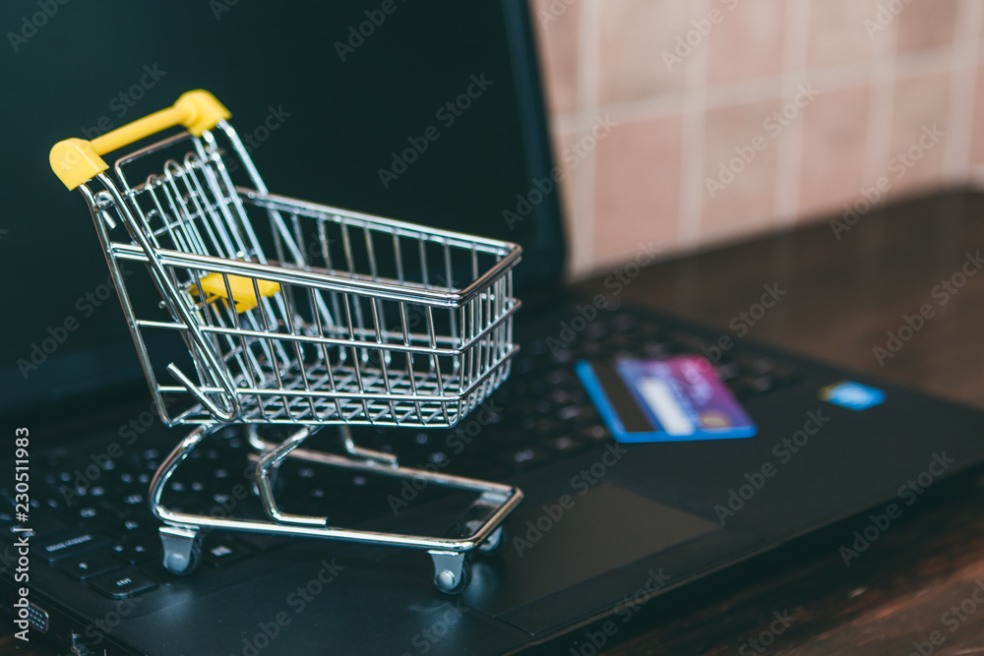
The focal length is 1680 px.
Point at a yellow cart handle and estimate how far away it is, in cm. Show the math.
Position in the image: (88, 152)
Edge pixels: (52, 168), (217, 101)
Apparent size = √((217 − 52)² + (168 − 101)²) = 178 px
Actual size ≈ 5.3 cm
Depth = focal length × actual size ÷ apparent size = 1680 × 5.3 ÷ 178 = 50.0 cm
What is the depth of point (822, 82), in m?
0.907
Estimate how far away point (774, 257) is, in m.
0.869
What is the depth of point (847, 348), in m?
0.722
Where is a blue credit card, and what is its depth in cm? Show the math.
Position in the image: (664, 400)
Edge pixels: (582, 383), (753, 422)
Apparent size = √((753 − 582)² + (422 − 383)²) = 175 px
Actual size ≈ 6.5 cm
Depth = focal length × actual size ÷ apparent size = 1680 × 6.5 ÷ 175 = 62.4 cm
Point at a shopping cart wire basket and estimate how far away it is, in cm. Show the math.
Position in the image: (294, 323)
Edge pixels: (62, 142), (515, 504)
Apparent size = √((515 − 62)² + (504 − 142)²) = 580 px
Actual size ≈ 18.1 cm
Depth = focal length × actual size ÷ apparent size = 1680 × 18.1 ÷ 580 = 52.4 cm
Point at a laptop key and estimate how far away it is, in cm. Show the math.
Position in the image: (67, 544)
Edge pixels: (30, 549), (107, 538)
Apparent size = √((107 − 30)² + (549 − 538)²) = 78 px
Actual size ≈ 2.3 cm
Depth = focal length × actual size ÷ apparent size = 1680 × 2.3 ÷ 78 = 49.5 cm
